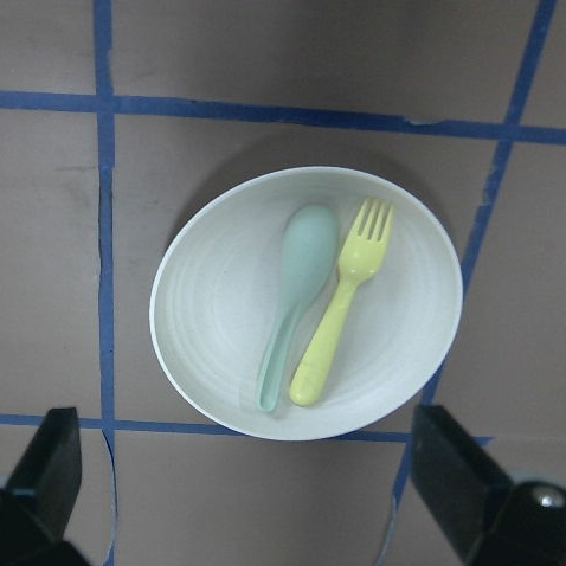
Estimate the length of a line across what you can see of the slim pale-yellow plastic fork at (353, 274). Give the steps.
True size ≈ 15.4 cm
Edge pixels: (302, 406), (383, 201)
Size in pixels = sqrt((383 - 302)^2 + (406 - 201)^2) = 220 px
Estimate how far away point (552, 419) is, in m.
0.43
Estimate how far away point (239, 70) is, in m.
0.31
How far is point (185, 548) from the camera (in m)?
0.49
